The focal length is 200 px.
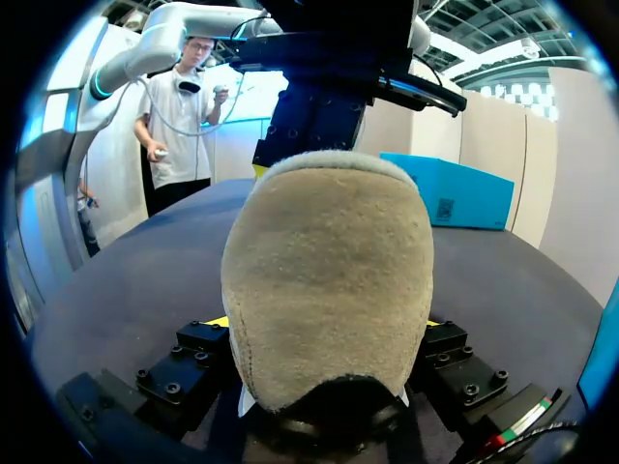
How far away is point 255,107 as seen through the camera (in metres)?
1.450

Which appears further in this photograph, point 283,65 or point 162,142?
point 162,142

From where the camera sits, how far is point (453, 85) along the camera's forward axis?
1318mm

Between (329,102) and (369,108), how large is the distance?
1856mm

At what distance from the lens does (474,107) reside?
1.346 metres

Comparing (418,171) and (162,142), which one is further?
(162,142)

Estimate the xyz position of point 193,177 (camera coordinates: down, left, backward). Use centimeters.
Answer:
(-33.3, 70.9, -92.5)

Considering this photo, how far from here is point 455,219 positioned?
0.383 metres

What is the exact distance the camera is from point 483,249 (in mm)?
291

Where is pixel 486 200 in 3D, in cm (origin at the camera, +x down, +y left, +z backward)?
(-9.0, -39.2, -36.8)

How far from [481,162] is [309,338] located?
2.355m

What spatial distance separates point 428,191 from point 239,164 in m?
1.812

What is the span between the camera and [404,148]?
150.2 centimetres

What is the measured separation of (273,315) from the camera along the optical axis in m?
0.053

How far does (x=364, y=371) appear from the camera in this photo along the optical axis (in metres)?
0.052

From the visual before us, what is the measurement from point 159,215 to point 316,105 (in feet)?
1.645

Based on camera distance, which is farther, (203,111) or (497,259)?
(203,111)

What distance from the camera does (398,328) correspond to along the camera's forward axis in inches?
2.20

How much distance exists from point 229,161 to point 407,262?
202.3 centimetres

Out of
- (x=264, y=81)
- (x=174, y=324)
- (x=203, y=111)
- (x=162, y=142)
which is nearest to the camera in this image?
(x=174, y=324)

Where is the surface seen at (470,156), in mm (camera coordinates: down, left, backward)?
(-863, -1558, -1604)

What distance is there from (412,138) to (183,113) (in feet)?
5.398

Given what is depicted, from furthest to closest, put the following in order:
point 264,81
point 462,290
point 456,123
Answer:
point 456,123 > point 264,81 > point 462,290
